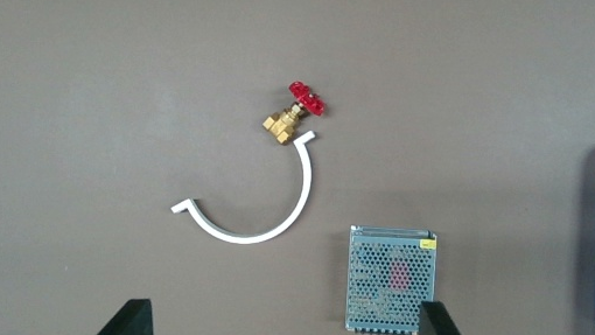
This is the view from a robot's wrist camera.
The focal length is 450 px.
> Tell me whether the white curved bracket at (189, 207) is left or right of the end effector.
Going by the photo, left.
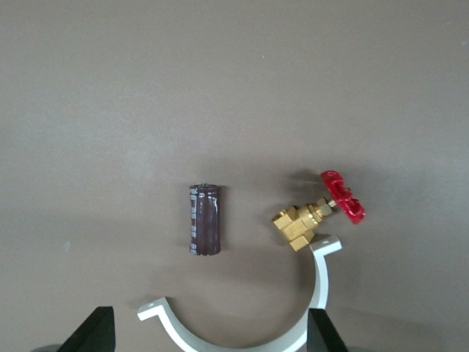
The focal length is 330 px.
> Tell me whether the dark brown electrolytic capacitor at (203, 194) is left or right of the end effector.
Going by the photo, left.
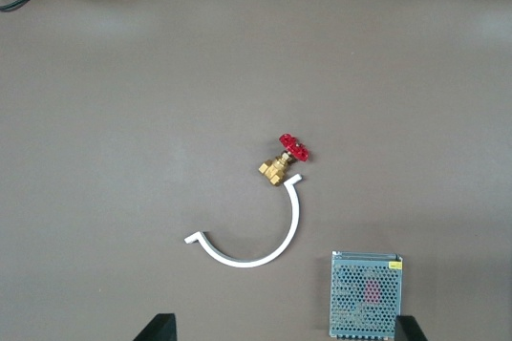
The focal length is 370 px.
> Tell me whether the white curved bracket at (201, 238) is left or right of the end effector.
Going by the photo, left.
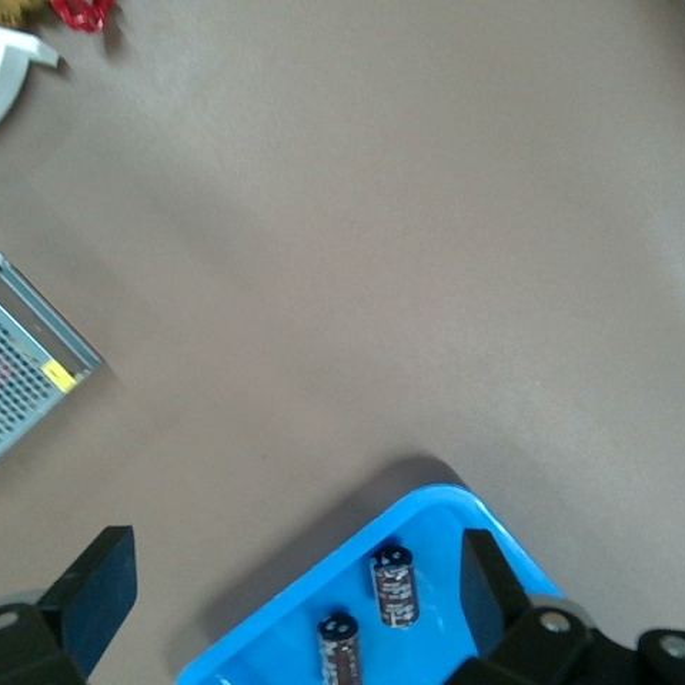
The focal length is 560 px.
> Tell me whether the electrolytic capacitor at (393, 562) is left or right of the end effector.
Going by the photo, right.
